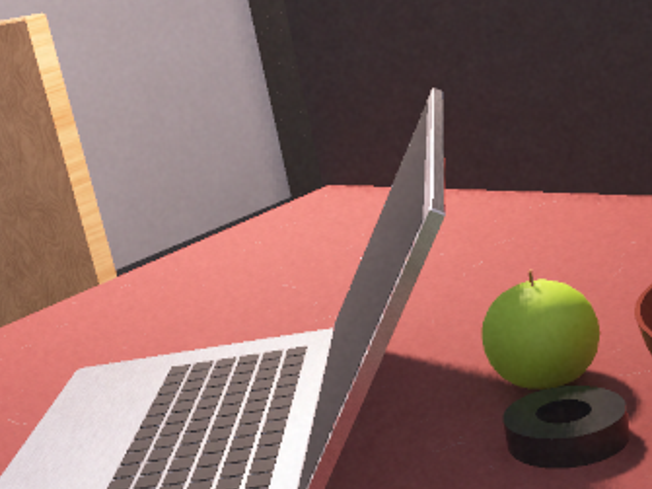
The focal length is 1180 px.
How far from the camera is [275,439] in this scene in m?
0.764

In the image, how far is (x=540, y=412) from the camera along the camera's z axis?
2.367ft

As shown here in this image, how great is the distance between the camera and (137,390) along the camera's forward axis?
2.955 feet

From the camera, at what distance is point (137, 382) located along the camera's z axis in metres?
0.917

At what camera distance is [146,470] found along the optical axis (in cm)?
75.6

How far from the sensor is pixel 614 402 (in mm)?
709

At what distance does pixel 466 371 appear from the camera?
0.843 m
